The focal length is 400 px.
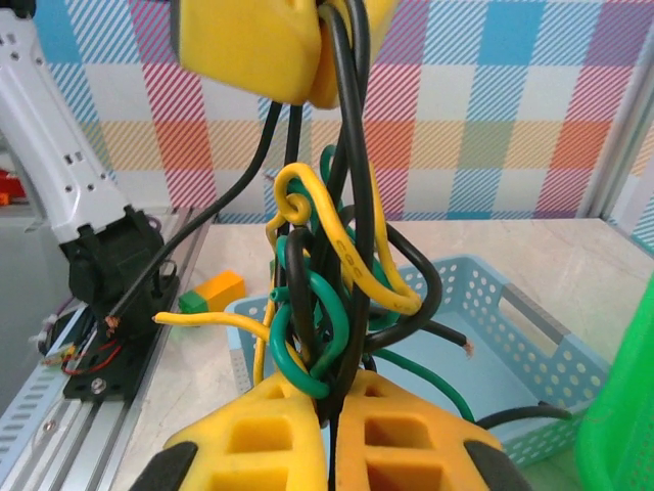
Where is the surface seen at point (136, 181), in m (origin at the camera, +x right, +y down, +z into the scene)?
(-0.333, -0.117, 0.717)

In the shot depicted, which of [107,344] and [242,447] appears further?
[107,344]

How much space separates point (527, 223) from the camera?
2.329 ft

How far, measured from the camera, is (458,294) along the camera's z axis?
1.607ft

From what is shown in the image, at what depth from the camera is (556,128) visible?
0.697m

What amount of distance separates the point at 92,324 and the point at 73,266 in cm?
13.8

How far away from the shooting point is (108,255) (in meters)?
0.381

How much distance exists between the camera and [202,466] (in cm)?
5.8

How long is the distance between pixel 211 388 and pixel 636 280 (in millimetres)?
596

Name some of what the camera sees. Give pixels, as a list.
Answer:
- cables (325, 296)

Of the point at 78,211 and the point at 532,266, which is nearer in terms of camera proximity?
the point at 78,211

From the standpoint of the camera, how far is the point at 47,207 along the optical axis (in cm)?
36.7

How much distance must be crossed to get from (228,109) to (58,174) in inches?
13.78

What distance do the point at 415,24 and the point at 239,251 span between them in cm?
43.5

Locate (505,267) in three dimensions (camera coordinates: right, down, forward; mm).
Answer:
(272, 31, 595)

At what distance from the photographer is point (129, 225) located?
0.404 meters

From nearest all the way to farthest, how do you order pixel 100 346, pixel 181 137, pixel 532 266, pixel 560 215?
pixel 100 346 → pixel 532 266 → pixel 181 137 → pixel 560 215

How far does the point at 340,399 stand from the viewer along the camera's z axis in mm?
78
